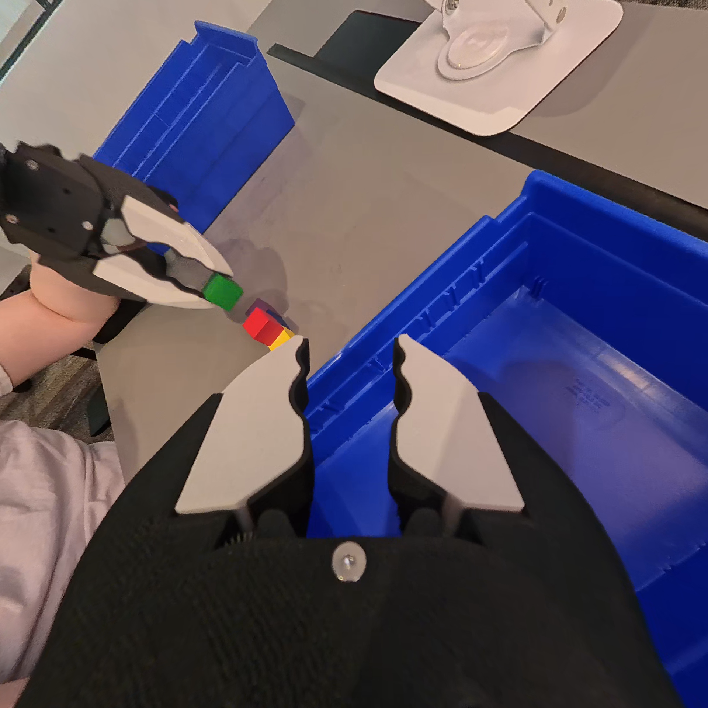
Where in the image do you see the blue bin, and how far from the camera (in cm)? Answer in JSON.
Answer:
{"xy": [574, 421], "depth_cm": 20.9}

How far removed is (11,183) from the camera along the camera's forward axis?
0.203 metres

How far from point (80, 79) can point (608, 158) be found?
2989 mm

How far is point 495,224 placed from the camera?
0.176 meters

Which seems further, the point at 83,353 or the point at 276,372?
the point at 83,353

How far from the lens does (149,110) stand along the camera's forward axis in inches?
18.98

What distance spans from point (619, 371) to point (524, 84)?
30.1cm

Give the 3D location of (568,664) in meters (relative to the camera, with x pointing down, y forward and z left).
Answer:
(0.042, 0.040, -0.029)

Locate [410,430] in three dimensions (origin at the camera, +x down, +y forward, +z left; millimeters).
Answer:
(21, 80, -15)

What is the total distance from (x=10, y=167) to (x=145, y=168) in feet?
1.325

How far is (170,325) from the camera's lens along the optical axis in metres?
0.440

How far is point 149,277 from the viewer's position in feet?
0.832

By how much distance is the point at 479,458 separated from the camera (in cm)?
7.2

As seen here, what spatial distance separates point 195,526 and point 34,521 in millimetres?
479

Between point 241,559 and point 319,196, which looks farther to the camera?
point 319,196

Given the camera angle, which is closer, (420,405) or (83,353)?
(420,405)

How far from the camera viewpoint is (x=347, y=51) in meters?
0.447

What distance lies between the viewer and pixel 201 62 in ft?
1.576
